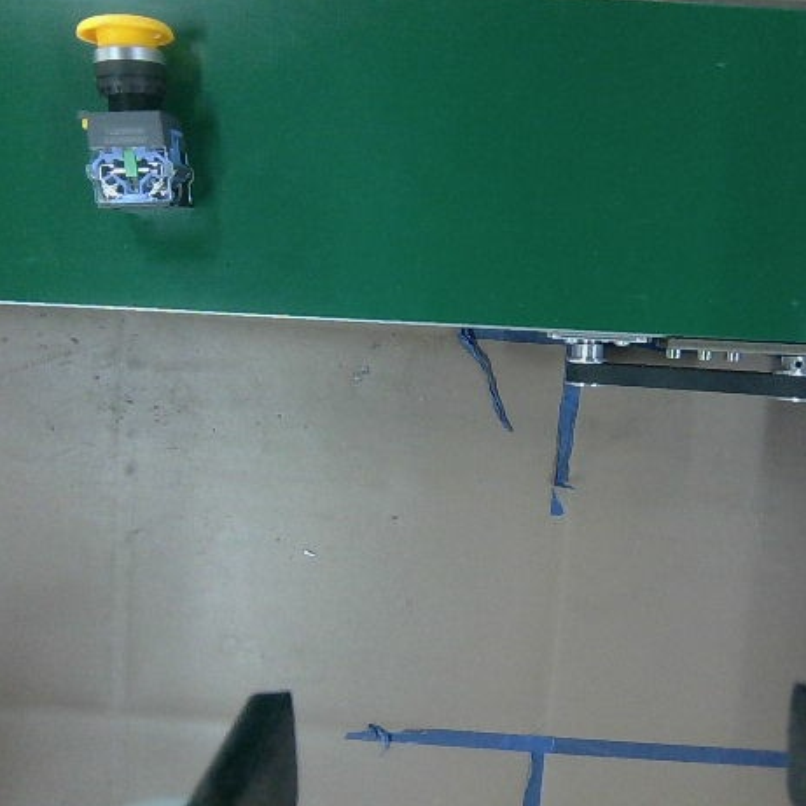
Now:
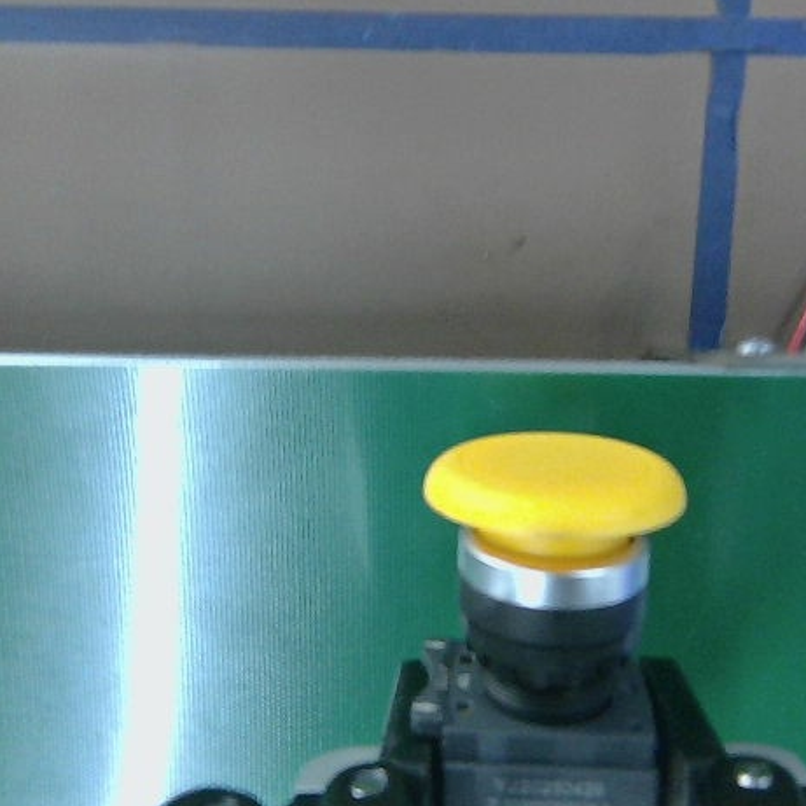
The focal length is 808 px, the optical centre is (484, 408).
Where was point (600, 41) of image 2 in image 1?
out of view
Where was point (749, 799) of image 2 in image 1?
on the gripper
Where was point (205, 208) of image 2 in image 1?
out of view
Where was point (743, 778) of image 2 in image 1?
on the gripper
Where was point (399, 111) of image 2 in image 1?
out of view
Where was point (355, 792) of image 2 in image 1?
on the gripper
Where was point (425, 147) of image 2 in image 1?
out of view
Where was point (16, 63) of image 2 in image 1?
out of view
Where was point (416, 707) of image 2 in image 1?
on the gripper
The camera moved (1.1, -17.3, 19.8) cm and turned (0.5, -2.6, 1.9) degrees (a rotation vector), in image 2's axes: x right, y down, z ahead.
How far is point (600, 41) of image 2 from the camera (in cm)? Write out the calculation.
Same point in image 1: out of view, so can't triangulate
Depth by eye ≈ 22.6 cm
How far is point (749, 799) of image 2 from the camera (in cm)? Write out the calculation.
Same point in image 1: it moves with the camera, so can't triangulate
Depth by eye ≈ 10.6 cm
